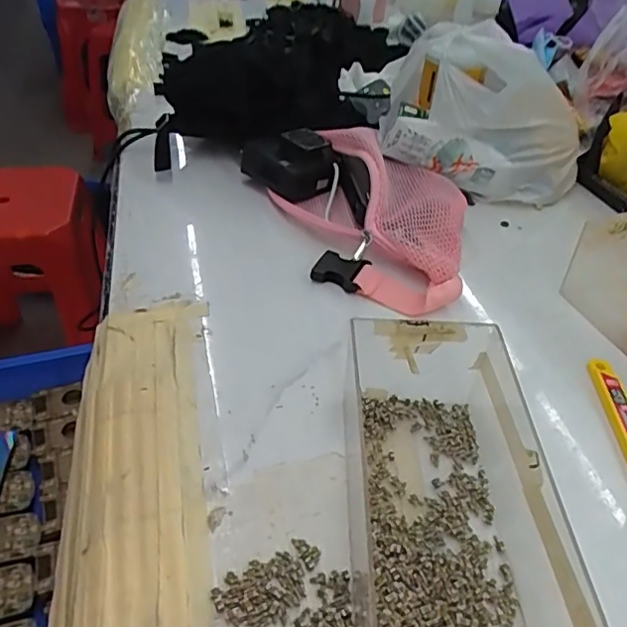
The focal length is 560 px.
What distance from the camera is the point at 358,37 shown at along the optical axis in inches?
37.92

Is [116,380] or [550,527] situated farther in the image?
[116,380]

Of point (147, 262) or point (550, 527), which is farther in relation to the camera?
point (147, 262)

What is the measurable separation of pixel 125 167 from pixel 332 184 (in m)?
0.228

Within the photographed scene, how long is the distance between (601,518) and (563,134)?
16.45 inches

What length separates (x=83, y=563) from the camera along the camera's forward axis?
0.285 meters

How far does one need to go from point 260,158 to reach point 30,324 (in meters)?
1.183

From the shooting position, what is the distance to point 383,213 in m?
0.491

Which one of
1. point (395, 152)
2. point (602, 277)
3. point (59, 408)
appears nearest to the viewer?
point (602, 277)

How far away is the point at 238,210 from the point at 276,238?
76mm

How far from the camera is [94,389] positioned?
0.375 meters

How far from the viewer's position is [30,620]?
1.687 ft

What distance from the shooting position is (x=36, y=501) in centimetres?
60.1

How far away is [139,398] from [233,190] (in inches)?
12.06

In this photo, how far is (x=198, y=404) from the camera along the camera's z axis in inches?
14.47

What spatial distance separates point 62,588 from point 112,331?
18.6 centimetres

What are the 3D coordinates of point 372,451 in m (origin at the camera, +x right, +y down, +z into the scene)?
(0.036, 0.084, 0.342)

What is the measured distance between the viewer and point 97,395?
369mm

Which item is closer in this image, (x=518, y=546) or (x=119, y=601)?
(x=119, y=601)

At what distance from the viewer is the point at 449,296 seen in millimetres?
448

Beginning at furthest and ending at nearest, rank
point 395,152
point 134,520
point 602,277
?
point 395,152
point 602,277
point 134,520

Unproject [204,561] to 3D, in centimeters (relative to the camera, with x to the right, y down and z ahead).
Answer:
(-5.6, 12.8, 29.0)

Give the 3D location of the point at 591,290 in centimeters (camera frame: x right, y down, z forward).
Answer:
(23.3, -2.0, 47.1)
